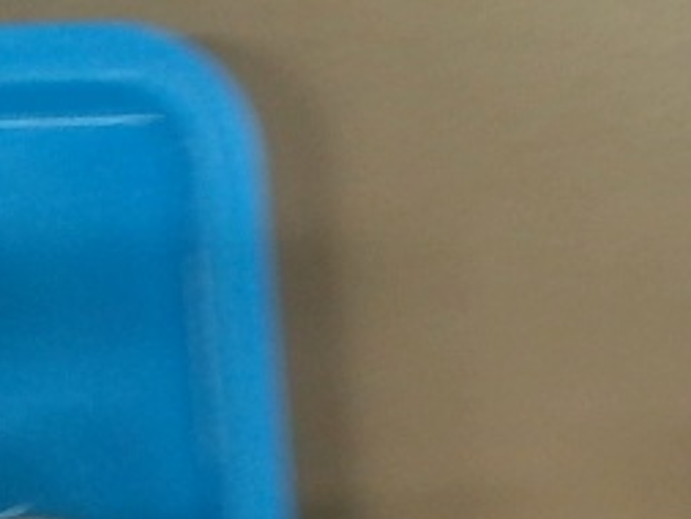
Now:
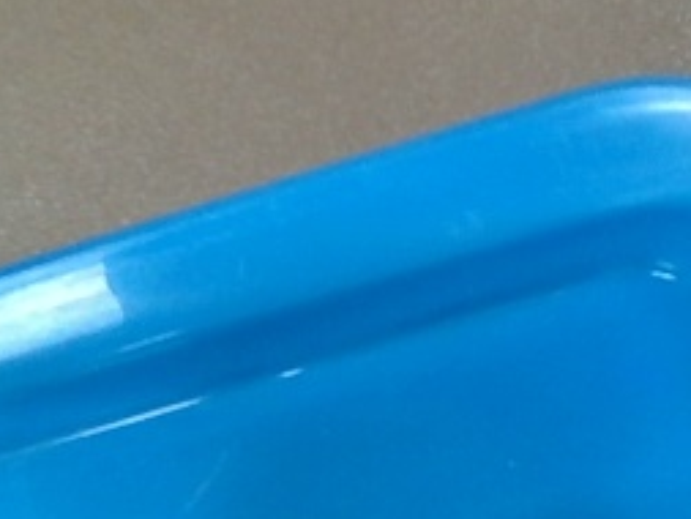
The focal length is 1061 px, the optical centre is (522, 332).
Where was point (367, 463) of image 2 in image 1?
out of view
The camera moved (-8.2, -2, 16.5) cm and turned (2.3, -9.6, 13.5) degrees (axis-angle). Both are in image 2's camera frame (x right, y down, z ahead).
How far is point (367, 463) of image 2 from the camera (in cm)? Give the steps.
In image 1: out of view, so can't triangulate
Depth ≈ 15.4 cm
